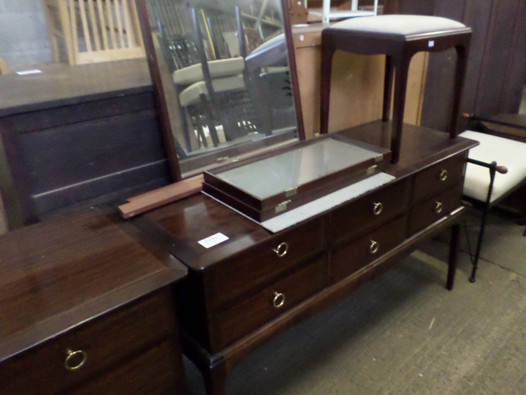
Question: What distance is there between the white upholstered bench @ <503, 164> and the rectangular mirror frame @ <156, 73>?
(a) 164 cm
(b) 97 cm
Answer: a

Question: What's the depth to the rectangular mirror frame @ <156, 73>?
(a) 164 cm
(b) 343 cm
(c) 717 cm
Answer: a

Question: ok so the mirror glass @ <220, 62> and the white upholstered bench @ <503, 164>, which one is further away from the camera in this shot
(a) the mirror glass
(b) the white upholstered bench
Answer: b

